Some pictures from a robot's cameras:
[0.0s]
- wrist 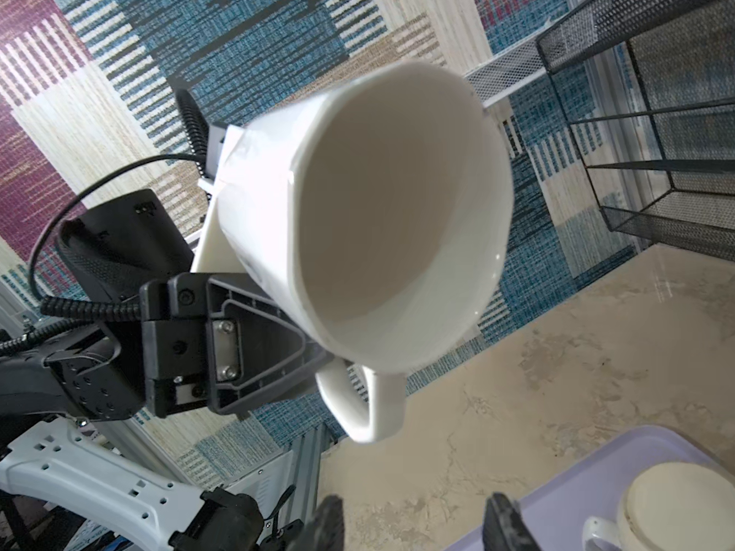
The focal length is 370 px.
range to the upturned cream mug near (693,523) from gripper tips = 9in
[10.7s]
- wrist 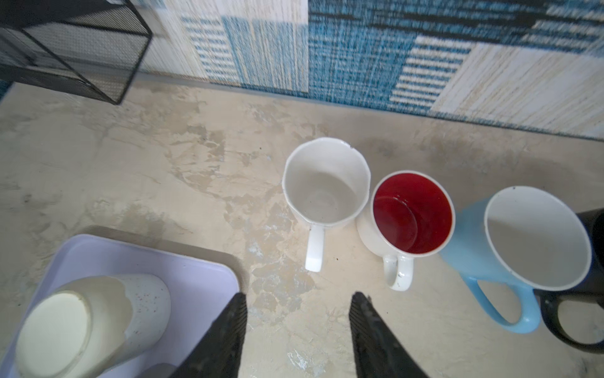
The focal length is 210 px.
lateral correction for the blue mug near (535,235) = 9in to the right
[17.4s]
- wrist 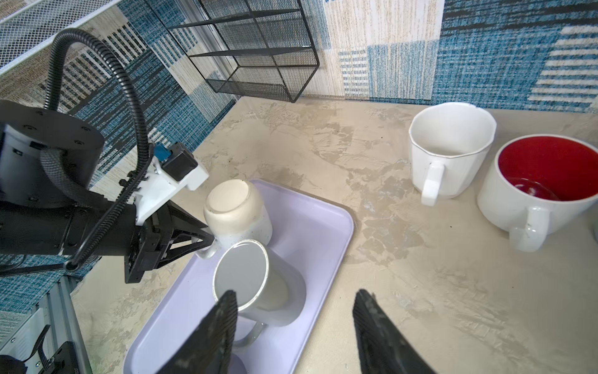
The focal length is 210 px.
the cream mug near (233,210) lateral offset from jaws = 3in to the left
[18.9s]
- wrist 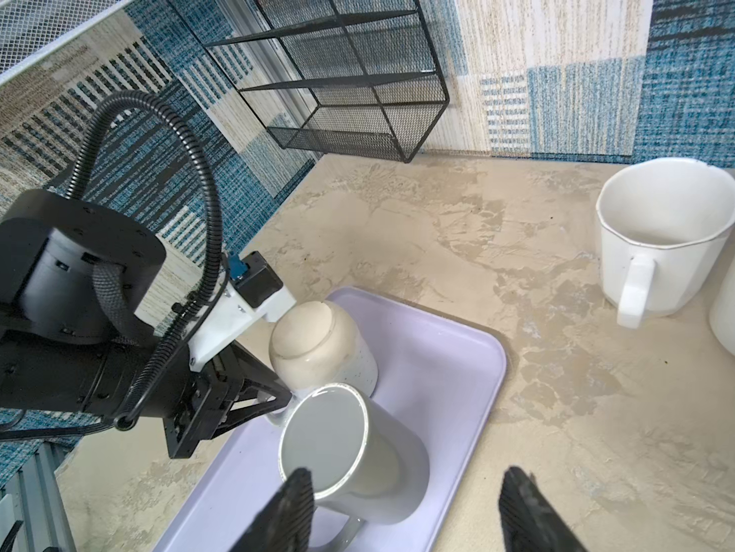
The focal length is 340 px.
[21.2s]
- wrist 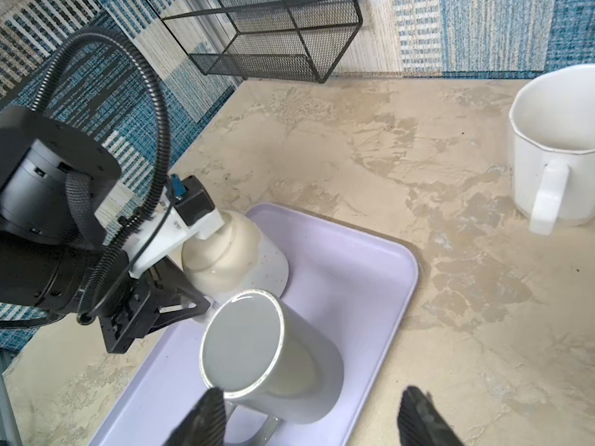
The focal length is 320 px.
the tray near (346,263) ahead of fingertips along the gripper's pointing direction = 10in
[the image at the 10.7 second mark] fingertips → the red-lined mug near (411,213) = 10in
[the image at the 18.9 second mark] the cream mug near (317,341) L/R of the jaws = left
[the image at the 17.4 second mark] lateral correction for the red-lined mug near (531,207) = right
